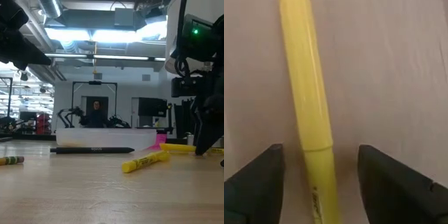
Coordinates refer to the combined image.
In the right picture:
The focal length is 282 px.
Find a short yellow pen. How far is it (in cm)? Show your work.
Position in the image: (303, 80)
Opposite edges: (296, 119), (329, 113)
Span in pixels = sqrt((329 - 296)**2 + (119 - 113)**2) = 34 px
Physical span ~ 1.1 cm
Distance = focal length * physical span / span in pixels = 282 * 1.1 / 34 = 9.1 cm
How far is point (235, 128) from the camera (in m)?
0.10
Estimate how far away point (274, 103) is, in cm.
9.9
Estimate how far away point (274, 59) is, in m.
0.10
